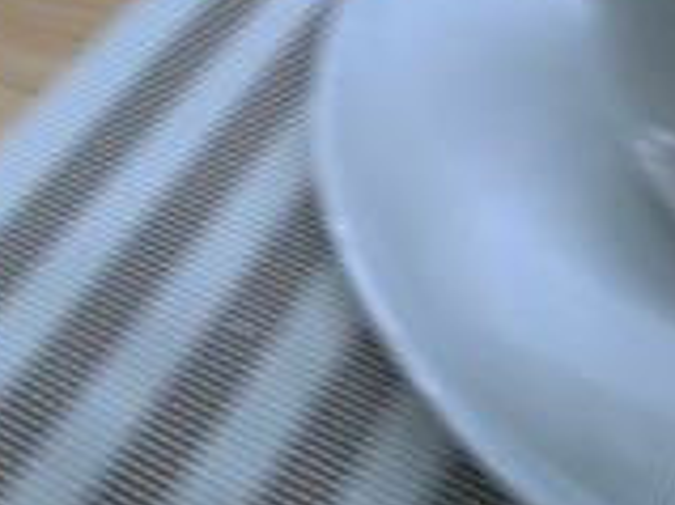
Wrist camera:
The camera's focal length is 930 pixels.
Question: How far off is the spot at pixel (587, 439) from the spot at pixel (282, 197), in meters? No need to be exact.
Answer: 0.07 meters

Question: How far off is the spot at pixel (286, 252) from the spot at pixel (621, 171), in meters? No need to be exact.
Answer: 0.06 meters

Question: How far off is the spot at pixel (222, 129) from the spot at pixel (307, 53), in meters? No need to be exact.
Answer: 0.03 meters

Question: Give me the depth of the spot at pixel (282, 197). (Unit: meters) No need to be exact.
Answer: 0.18 meters

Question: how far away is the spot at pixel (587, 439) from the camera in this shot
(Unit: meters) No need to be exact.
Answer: 0.14 meters

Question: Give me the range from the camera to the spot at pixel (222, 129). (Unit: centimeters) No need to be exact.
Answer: 19 centimeters

